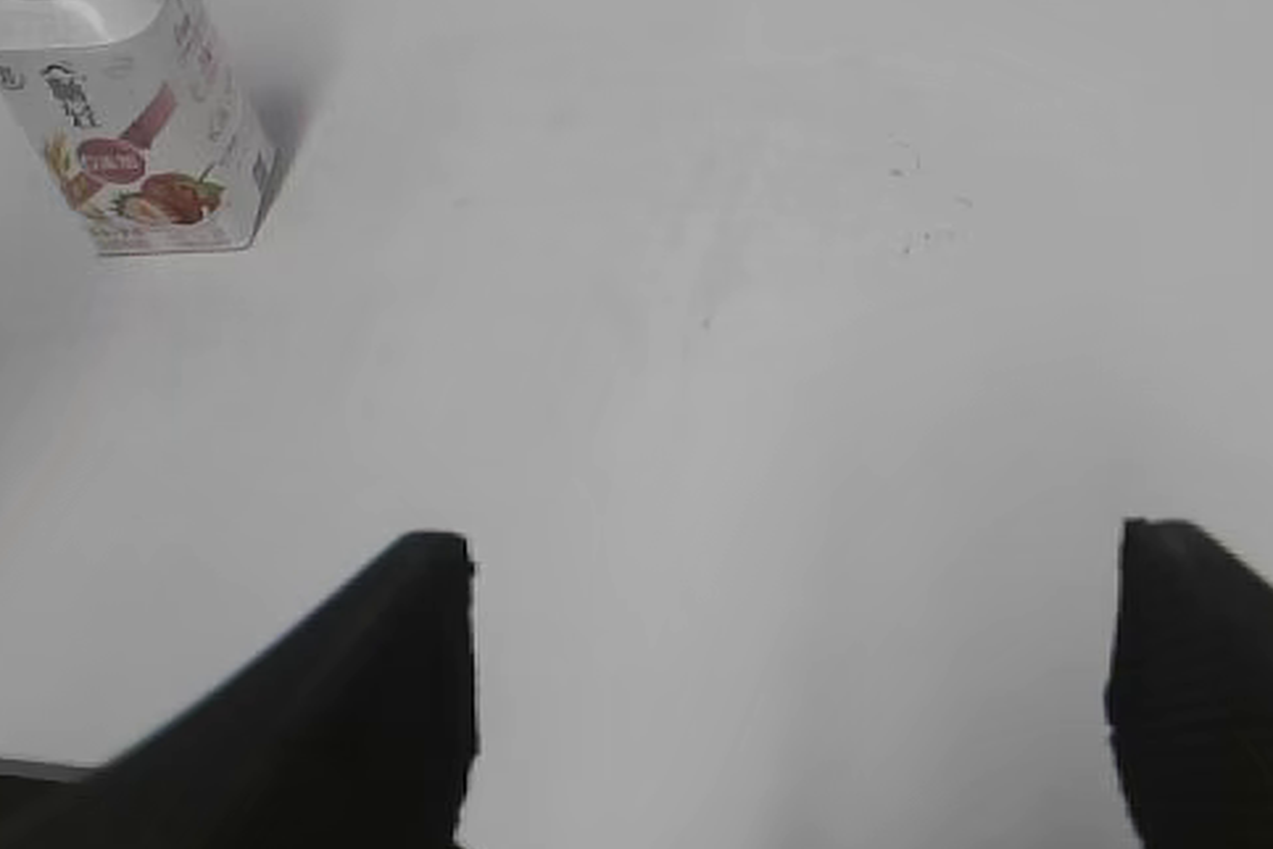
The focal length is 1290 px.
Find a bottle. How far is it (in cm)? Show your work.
Location: (127, 83)
Edge pixels: (22, 126), (204, 8)
Apparent size = sqrt((204 - 22)^2 + (126 - 8)^2) = 217 px
True size ≈ 6.2 cm
Distance from the camera = focal length * true size / apparent size = 1290 * 6.2 / 217 = 36.9 cm
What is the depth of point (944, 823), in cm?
31.7
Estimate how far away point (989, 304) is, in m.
0.416
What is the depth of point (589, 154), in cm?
46.4
